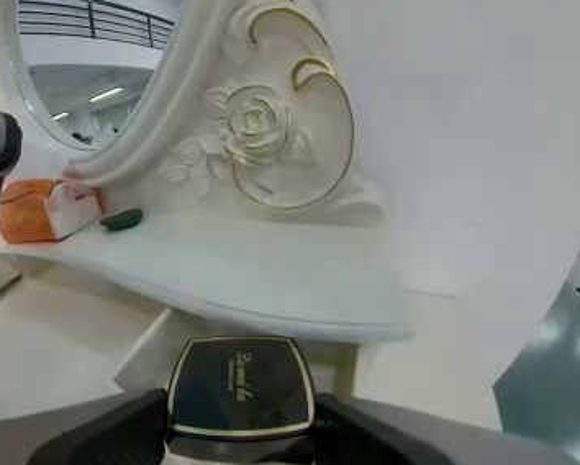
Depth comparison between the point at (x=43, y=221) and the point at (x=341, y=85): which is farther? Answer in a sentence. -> The point at (x=43, y=221), it's more distant.
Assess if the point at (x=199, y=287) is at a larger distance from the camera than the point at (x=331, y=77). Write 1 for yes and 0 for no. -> 0
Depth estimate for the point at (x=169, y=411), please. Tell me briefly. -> Maybe 68 mm.
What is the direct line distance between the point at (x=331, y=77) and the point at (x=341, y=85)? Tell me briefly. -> ~10 mm
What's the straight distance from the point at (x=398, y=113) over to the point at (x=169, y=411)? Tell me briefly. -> ~271 mm
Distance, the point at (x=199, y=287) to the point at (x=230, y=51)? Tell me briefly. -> Roughly 204 mm.
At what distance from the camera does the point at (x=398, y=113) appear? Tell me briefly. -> 218 mm from the camera.
